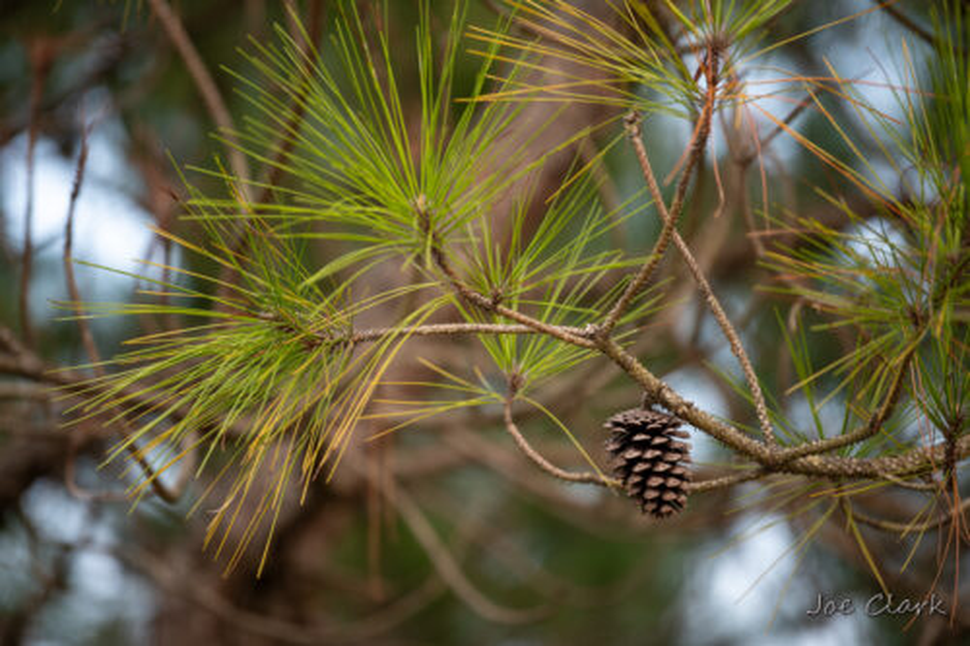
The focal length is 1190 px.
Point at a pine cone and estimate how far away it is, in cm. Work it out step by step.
Position in the image: (650, 458)
Edges: (631, 410), (672, 515)
Apparent span = sqrt((672 - 631)^2 + (515 - 410)^2) = 113 px
True span: about 5.5 cm
Distance = focal length * true span / apparent span = 1190 * 5.5 / 113 = 57.9 cm
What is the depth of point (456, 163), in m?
0.580
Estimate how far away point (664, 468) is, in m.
0.581
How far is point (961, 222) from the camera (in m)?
0.551
